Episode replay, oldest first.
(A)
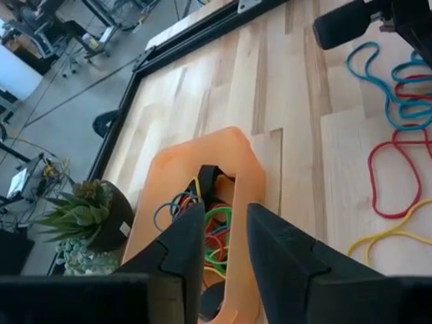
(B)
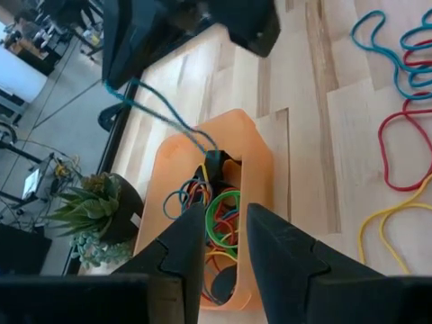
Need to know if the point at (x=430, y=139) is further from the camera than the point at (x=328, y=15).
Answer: No.
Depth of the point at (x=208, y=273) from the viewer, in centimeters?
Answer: Somewhere near 28 cm.
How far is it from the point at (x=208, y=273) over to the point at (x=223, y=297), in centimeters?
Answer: Roughly 6 cm.
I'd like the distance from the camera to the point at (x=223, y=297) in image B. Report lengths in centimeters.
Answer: Estimated at 23 cm.
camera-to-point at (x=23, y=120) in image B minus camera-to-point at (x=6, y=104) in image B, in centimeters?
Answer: It's 63 cm deeper.
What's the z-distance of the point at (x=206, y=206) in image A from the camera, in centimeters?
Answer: About 32 cm.
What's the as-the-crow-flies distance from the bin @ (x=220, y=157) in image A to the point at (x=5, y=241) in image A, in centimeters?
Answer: Straight line: 260 cm.
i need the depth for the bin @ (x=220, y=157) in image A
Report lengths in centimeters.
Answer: I'd estimate 33 cm.
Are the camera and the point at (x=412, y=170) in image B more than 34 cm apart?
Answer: No.
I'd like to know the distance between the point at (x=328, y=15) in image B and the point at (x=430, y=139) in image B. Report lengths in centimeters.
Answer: roughly 22 cm
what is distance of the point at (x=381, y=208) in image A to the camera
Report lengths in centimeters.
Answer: The point at (x=381, y=208) in image A sits about 25 cm away.
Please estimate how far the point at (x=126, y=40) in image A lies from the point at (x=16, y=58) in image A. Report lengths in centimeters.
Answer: I get 185 cm.
